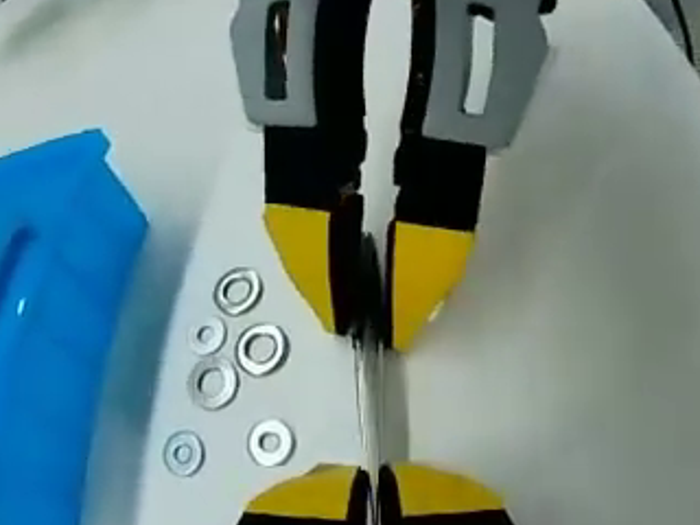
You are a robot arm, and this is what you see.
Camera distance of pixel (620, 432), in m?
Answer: 0.118 m, roughly.
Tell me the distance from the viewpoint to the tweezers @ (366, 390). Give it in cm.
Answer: Roughly 14.0 cm from the viewpoint.
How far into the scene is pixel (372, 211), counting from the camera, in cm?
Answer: Estimated at 18.0 cm.
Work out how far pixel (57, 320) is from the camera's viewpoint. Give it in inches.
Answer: That's 5.5 in.
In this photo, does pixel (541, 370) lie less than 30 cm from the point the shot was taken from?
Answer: Yes.
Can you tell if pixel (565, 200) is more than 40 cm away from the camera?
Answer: No.
